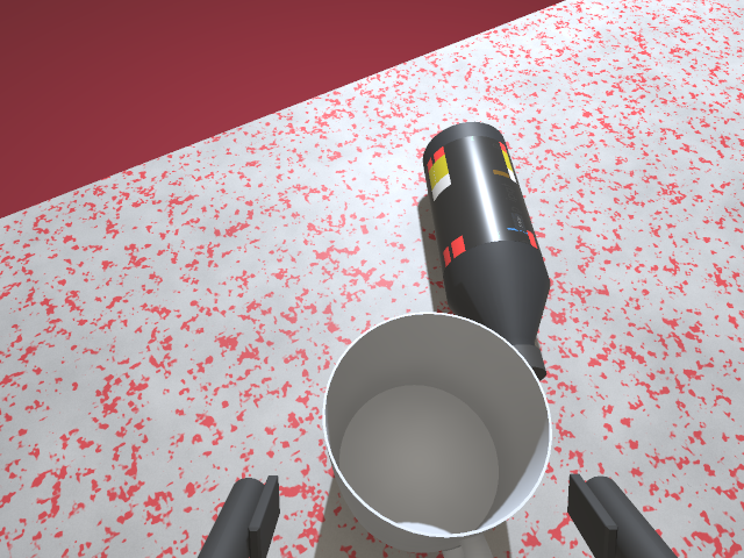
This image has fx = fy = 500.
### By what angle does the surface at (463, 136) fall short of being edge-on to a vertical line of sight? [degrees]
75

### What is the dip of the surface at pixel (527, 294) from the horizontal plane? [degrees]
34

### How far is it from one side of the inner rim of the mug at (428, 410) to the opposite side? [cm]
9.3

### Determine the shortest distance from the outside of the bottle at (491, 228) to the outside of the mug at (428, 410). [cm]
0.8

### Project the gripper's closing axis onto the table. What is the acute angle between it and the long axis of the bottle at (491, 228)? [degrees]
86

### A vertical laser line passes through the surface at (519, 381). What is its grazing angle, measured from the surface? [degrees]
1

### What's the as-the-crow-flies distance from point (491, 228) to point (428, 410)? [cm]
11.3

